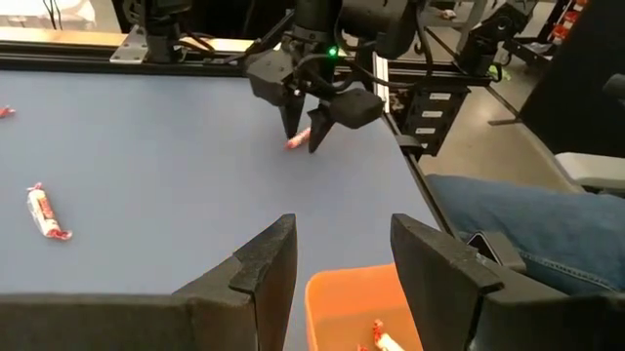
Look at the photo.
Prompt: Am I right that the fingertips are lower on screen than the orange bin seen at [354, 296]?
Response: no

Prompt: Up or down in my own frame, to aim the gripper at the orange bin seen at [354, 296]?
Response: down

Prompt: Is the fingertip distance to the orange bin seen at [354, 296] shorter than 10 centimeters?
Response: no

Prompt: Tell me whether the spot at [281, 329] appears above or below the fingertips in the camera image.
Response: below

